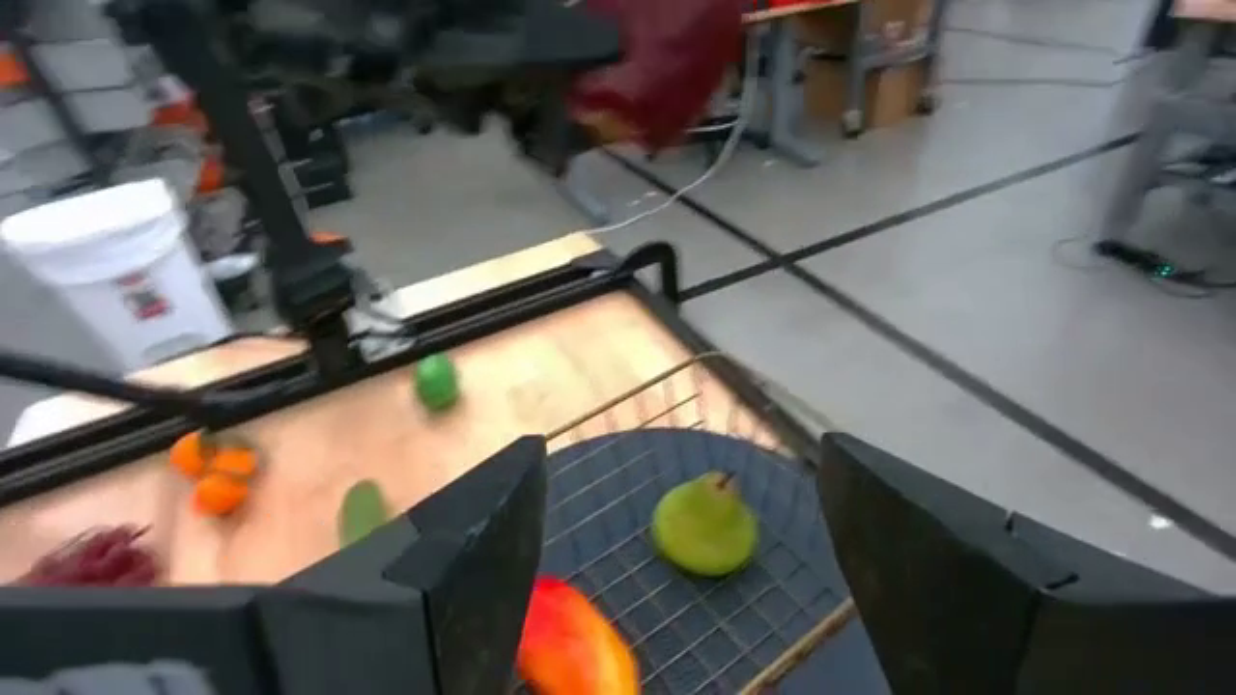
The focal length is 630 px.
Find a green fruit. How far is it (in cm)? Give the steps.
Pixel: (705, 528)
Opposite edges: (678, 485), (731, 573)
Size in the image = √((731 − 678)² + (573 − 485)²) = 103 px
Actual size ≈ 7.6 cm
Distance = focal length × actual size ÷ size in the image = 630 × 7.6 ÷ 103 = 46.5 cm
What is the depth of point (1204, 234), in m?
2.258
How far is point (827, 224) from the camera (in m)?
2.628
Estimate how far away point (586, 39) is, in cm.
22.6
